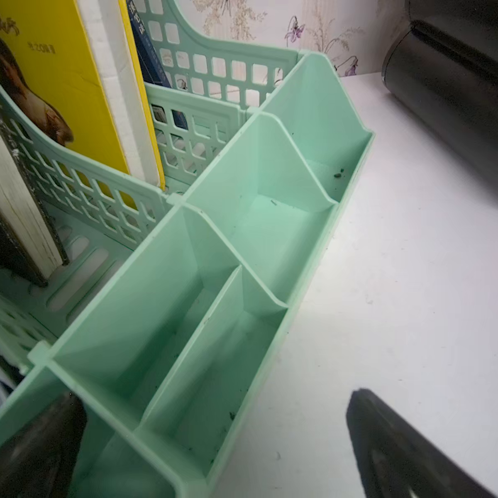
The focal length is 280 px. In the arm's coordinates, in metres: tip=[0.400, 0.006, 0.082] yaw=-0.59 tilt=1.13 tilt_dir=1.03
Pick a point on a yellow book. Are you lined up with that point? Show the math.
Yellow book: at (49, 47)
Spot straight below the gripper: (225, 420)
Error right in the picture ≈ -0.096 m
Error up in the picture ≈ 0.174 m
Picture right, in the arm's axes = (cos(yaw), sin(yaw)) = (cos(-0.59), sin(-0.59)) = (0.831, -0.556)
Picture up, in the arm's axes = (-sin(yaw), cos(yaw)) = (0.556, 0.831)
Move = error right × picture right + error up × picture up = -0.096 × (0.831, -0.556) + 0.174 × (0.556, 0.831) = (0.017, 0.198) m
Target = tip + move = (0.400, 0.006) + (0.017, 0.198) = (0.417, 0.204) m
Length of the move = √(0.017² + 0.198²) = 0.199 m
Lined up (within 0.02 m)? 0.199 ≥ 0.02, so no
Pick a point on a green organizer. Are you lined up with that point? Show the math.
Green organizer: at (154, 327)
Spot straight below the gripper: (225, 420)
Error right in the picture ≈ -0.037 m
Error up in the picture ≈ 0.041 m
Picture right, in the arm's axes = (cos(yaw), sin(yaw)) = (cos(-0.59), sin(-0.59)) = (0.831, -0.556)
Picture up, in the arm's axes = (-sin(yaw), cos(yaw)) = (0.556, 0.831)
Move = error right × picture right + error up × picture up = -0.037 × (0.831, -0.556) + 0.041 × (0.556, 0.831) = (-0.008, 0.055) m
Target = tip + move = (0.400, 0.006) + (-0.008, 0.055) = (0.392, 0.061) m
Length of the move = √((-0.008)² + 0.055²) = 0.056 m
Lined up (within 0.02 m)? 0.056 ≥ 0.02, so no
